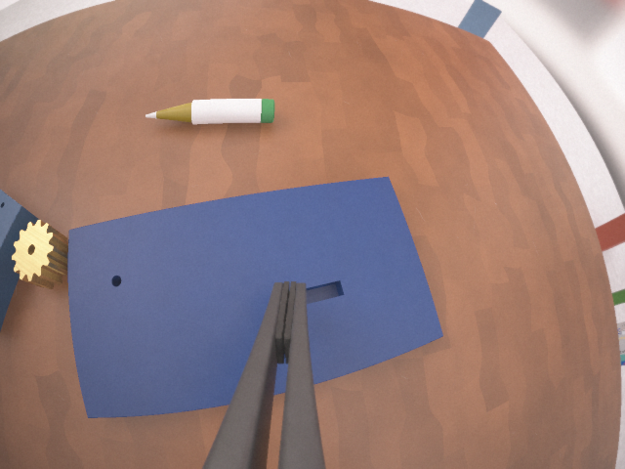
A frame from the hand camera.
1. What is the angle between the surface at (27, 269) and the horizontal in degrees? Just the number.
1
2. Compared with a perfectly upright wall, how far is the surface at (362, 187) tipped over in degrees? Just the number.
90
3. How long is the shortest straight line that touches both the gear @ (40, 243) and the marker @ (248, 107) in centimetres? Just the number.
10.4
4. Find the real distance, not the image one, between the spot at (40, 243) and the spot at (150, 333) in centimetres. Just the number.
9.2
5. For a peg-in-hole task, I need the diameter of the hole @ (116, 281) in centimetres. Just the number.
0.7
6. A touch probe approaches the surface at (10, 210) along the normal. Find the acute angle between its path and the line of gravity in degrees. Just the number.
0
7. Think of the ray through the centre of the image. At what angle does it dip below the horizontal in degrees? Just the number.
66
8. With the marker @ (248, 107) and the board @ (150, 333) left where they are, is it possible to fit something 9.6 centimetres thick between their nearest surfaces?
No
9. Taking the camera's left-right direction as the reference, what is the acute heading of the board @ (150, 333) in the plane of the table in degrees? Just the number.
15
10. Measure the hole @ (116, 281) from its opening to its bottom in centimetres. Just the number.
1.1
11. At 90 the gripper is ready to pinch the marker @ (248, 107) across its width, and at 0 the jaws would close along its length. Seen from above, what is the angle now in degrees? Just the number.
7
